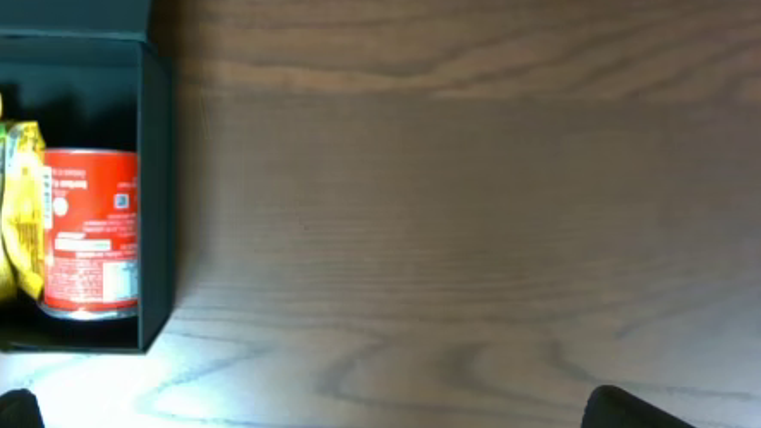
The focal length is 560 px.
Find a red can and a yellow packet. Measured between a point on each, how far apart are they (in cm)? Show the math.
Red can: at (90, 188), depth: about 33.0 cm
Yellow packet: at (21, 208), depth: about 35.1 cm
Offset in the image plane: about 5.3 cm
Depth offset = 35.1 - 33.0 = 2.1 cm
Straight-line distance = sqrt(offset in the image plane^2 + depth offset^2) = sqrt(5.3^2 + 2.1^2) = 5.7 cm
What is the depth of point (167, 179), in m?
0.385
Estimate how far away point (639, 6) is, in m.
0.395
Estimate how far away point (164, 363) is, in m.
0.412
